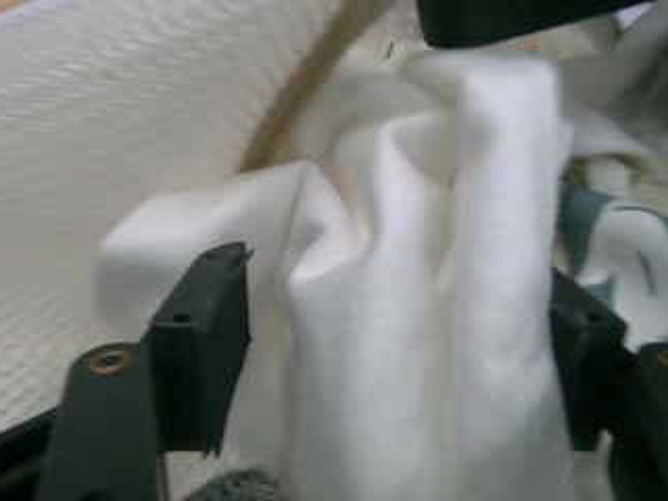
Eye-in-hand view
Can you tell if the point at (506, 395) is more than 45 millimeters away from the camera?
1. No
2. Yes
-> 2
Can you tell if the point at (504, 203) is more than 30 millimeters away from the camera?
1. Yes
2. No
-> 1
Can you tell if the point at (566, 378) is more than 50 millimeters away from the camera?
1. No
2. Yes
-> 2
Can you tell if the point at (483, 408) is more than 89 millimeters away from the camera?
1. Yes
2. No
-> 2
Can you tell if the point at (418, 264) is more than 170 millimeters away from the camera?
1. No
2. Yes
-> 1
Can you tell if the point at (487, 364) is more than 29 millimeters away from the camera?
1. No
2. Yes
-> 2
